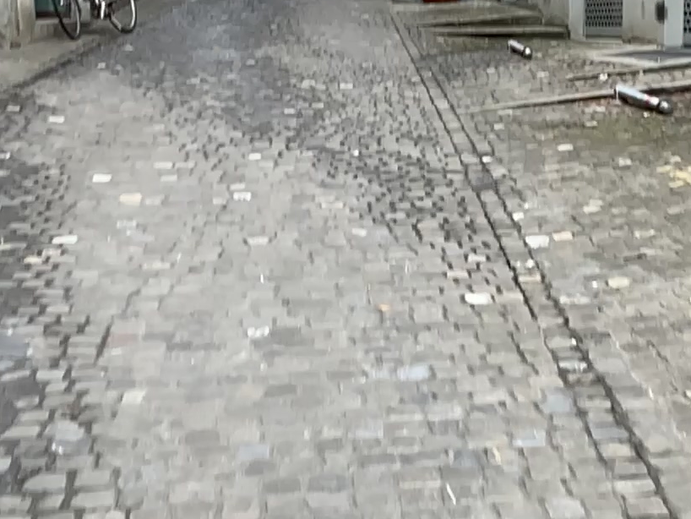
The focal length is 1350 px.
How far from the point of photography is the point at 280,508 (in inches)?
118

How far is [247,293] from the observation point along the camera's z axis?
455 cm

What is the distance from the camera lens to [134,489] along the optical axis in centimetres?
311

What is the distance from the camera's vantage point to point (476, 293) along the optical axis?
4487mm

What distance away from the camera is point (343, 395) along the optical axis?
3.63 m

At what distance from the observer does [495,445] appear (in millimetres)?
3285

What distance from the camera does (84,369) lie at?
387 centimetres

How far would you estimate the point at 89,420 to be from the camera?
351 centimetres
